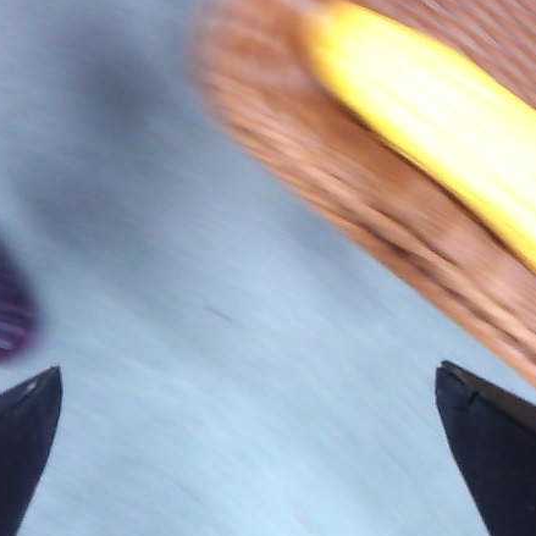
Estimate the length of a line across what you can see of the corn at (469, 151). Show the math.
True size ≈ 4.6 cm
Edge pixels: (444, 187), (512, 93)
Apparent size = √((512 − 444)² + (187 − 93)²) = 116 px
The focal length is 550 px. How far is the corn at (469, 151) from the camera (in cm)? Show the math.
Distance from the camera = focal length × true size ÷ apparent size = 550 × 4.6 ÷ 116 = 21.8 cm
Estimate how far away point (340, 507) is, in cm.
28.8
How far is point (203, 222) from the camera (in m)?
0.307
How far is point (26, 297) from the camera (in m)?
0.280
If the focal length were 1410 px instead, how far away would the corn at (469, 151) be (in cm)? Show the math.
Distance from the camera = focal length × true size ÷ apparent size = 1410 × 4.6 ÷ 116 = 55.9 cm
